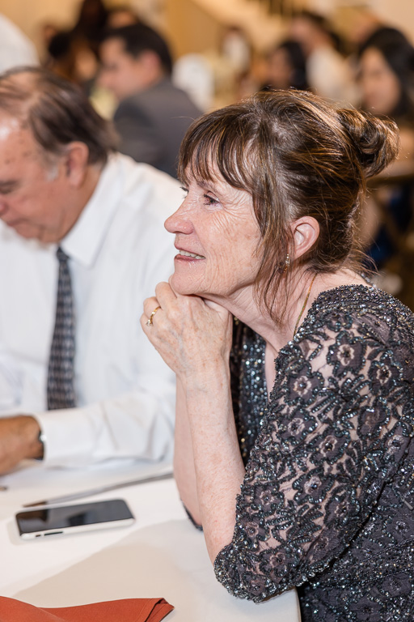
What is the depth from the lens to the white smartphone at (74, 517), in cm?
131.9
